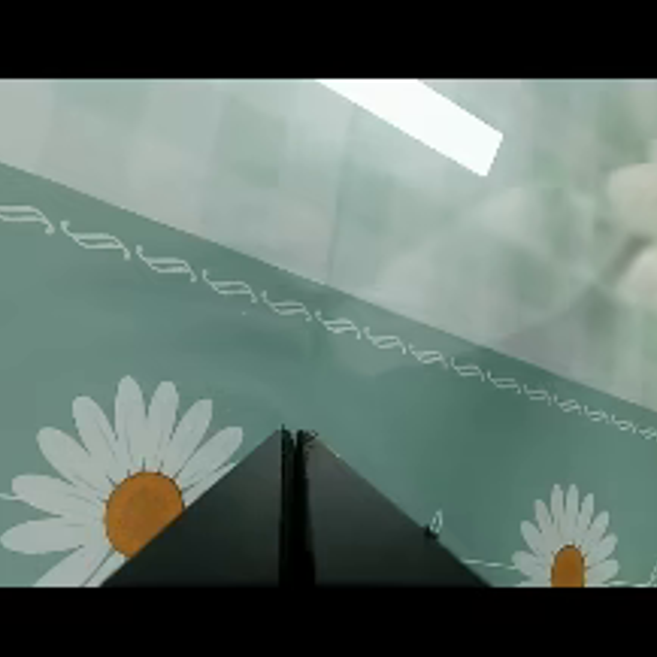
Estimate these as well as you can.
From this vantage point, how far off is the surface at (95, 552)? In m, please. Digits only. 0.300
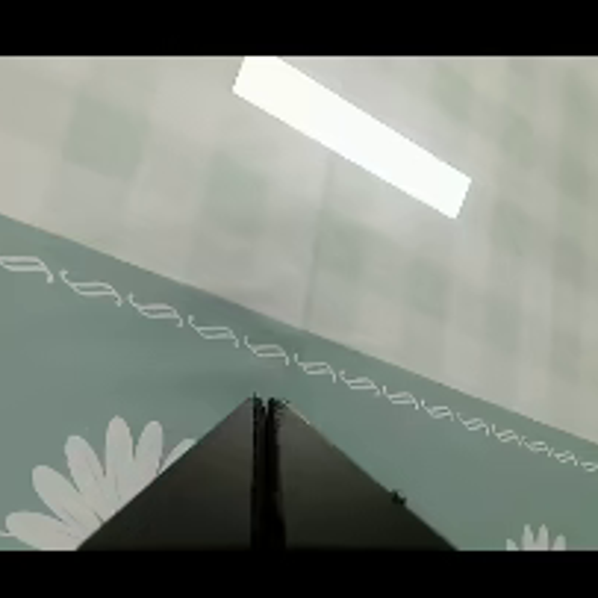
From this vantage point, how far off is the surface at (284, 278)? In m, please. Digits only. 0.406
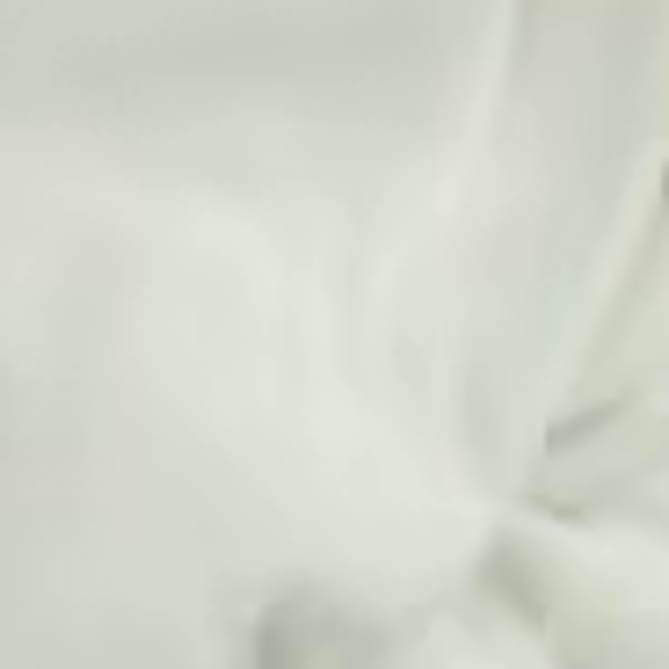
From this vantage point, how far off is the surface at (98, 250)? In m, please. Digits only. 0.263
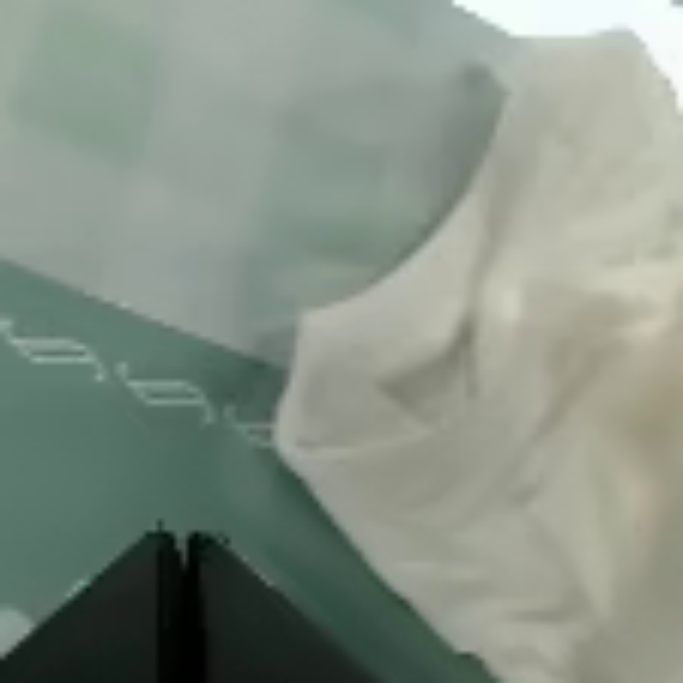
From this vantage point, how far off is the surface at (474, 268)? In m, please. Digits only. 0.464
